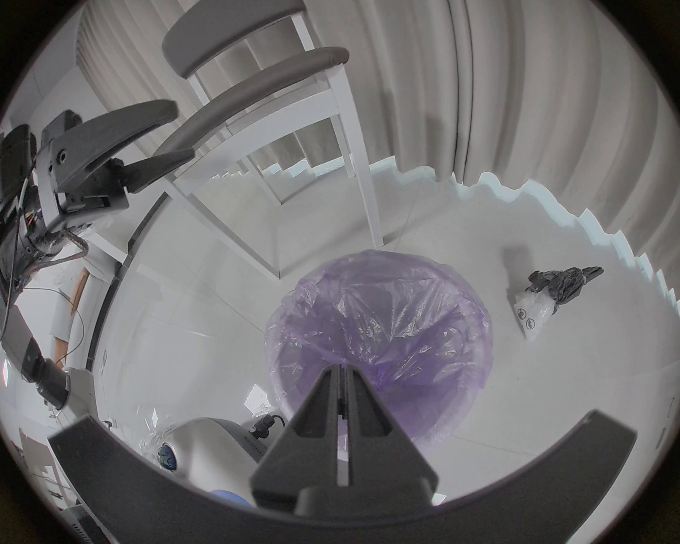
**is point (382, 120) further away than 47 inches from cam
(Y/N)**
N.

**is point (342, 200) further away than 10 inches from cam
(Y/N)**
Y.

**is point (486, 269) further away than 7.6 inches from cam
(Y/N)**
Y.

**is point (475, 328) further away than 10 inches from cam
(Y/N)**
N.

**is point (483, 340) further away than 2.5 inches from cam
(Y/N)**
Y.

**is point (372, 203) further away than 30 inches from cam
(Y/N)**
N.

